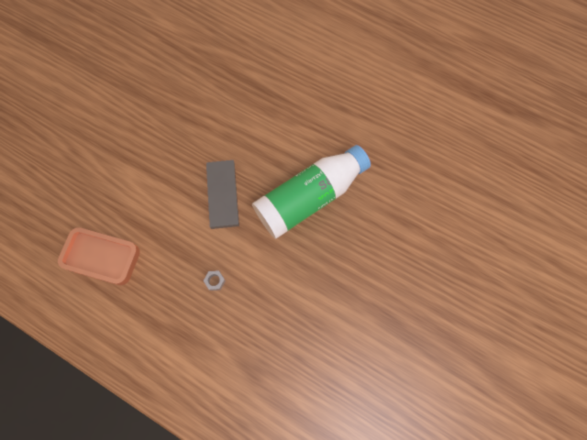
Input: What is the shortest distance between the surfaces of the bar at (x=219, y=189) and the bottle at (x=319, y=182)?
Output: ~1.9 cm
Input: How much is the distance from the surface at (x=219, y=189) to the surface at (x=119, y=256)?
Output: ~13.1 cm
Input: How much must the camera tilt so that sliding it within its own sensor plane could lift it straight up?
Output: ~73 degrees
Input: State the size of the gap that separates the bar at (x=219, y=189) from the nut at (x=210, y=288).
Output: ~5.0 cm
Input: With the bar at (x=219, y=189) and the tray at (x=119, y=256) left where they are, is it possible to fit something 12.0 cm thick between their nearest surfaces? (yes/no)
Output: no
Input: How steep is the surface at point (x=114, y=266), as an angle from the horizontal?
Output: ~0 degrees
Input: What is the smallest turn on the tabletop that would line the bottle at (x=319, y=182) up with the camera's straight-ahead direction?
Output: ~56 degrees
